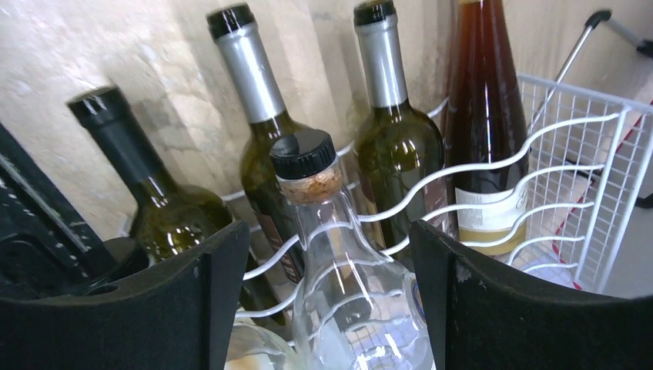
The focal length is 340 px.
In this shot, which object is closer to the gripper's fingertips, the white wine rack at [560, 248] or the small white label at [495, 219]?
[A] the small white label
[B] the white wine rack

A

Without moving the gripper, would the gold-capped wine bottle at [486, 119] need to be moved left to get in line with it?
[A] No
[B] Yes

B

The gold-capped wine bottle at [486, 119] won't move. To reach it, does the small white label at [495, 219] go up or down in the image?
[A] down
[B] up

B

